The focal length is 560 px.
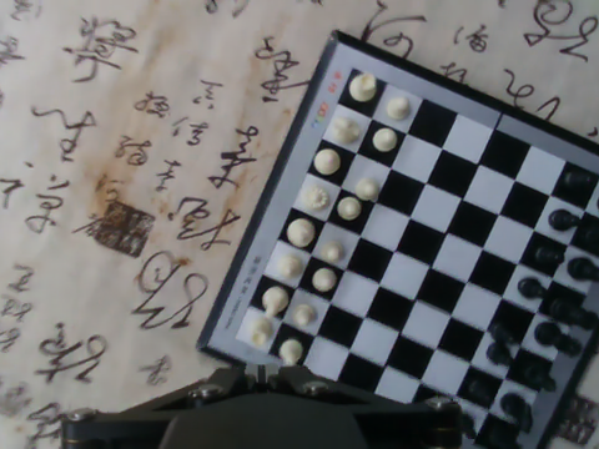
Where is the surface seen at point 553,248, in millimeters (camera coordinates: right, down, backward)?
(149, 14, -340)

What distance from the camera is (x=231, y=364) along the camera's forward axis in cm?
34.5

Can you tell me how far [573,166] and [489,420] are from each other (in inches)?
6.26

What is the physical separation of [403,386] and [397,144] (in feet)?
0.477

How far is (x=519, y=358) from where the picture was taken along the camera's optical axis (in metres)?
0.345

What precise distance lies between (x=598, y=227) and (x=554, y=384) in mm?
95

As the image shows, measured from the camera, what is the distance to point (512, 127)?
0.338 m

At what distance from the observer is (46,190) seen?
349mm

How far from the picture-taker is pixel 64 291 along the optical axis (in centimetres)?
35.3

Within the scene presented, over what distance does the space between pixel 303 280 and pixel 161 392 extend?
0.118 meters

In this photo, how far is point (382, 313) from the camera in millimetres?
343

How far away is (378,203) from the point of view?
339 millimetres

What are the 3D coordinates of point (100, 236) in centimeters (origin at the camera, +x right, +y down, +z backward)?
(-12.6, 0.8, -35.1)

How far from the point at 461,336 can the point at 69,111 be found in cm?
27.7

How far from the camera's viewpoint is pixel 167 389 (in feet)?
1.171

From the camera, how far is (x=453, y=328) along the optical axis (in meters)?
0.344

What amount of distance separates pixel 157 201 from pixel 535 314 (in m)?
0.240

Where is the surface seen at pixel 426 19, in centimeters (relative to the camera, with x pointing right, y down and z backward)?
(7.7, -12.5, -34.7)
